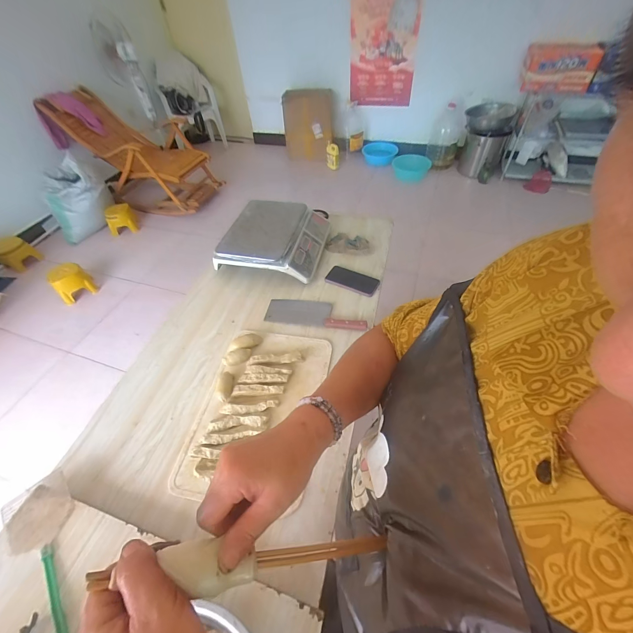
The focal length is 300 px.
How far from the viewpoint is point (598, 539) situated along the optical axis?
14.1 cm

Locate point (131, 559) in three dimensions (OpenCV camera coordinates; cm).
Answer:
(-13.1, 17.2, 21.6)

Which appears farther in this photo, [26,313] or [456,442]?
[26,313]

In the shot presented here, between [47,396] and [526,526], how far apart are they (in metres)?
2.029

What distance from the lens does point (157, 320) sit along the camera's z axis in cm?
181.8

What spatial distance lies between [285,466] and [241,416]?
45.1cm

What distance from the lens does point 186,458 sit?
2.094 feet

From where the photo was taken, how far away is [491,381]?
0.229 meters

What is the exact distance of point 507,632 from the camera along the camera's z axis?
16.3 centimetres

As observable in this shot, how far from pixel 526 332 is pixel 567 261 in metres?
0.058

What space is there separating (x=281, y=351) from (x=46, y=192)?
7.653 feet

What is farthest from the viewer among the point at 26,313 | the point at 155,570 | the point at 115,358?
the point at 26,313

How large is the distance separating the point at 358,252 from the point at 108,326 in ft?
5.133

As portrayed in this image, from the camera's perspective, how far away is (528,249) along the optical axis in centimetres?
26.0

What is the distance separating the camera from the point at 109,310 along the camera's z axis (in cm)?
182.6

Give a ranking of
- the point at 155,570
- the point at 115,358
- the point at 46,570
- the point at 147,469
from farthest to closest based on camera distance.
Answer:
the point at 115,358, the point at 147,469, the point at 46,570, the point at 155,570

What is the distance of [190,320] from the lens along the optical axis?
0.894 m

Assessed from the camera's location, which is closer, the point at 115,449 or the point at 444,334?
the point at 444,334

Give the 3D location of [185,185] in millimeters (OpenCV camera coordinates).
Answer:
(-1071, -1068, 2481)

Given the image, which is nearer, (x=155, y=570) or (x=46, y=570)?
(x=155, y=570)

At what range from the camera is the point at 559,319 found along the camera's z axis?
0.689 ft

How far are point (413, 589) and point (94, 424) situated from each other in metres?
0.740

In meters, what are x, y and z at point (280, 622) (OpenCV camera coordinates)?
(-0.054, 0.463, 0.460)
